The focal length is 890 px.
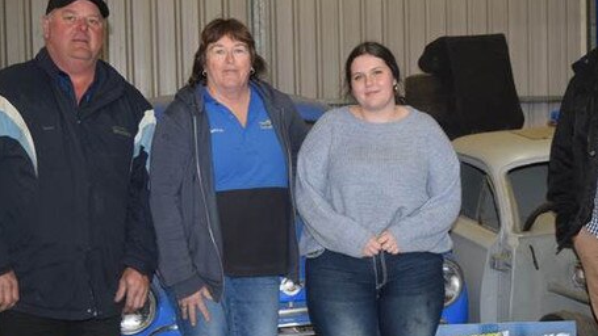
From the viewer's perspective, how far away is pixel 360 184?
3.33 m

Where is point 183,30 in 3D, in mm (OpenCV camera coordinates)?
(-1208, -1435, 9436)

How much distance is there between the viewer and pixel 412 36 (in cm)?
988

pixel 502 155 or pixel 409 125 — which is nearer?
pixel 409 125

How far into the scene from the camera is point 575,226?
3.84m

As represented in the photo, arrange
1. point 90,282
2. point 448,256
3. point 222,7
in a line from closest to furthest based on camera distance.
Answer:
point 90,282 < point 448,256 < point 222,7

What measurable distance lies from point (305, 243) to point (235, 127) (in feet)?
1.73

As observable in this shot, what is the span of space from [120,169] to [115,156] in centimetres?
5

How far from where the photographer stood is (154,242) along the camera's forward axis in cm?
347

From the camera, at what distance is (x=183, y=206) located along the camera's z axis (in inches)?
131

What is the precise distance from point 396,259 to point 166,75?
6464 millimetres

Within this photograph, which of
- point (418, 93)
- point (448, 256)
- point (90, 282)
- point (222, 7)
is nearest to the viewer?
point (90, 282)

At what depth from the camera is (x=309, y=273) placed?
3.48 metres

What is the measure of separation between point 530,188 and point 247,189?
2.37 meters

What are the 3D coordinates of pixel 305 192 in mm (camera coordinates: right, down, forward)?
(25, 92, 3382)

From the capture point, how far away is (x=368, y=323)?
334 cm

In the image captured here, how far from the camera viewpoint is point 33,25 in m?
9.19

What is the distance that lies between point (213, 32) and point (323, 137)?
575 millimetres

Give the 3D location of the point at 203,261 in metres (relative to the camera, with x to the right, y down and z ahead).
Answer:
(-0.36, 0.35, 3.32)

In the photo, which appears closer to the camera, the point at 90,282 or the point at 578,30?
the point at 90,282

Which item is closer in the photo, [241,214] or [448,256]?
[241,214]

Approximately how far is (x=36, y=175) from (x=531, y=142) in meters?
2.98

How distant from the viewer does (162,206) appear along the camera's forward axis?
10.9 feet
